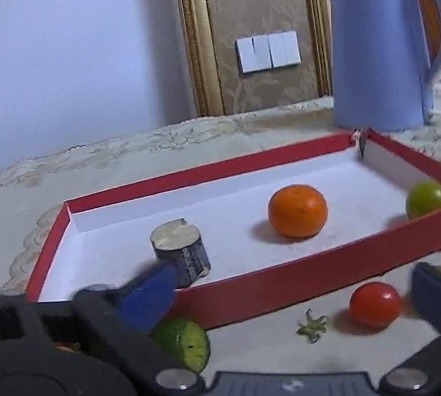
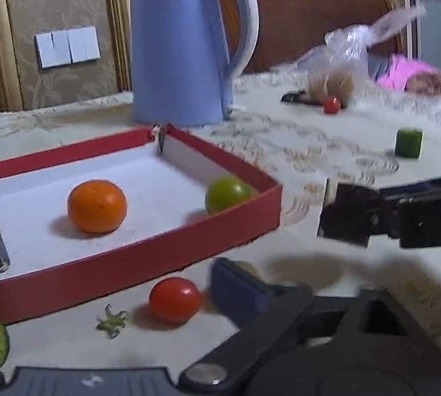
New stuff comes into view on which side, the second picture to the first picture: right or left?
Left.
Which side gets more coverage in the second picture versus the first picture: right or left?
Right.
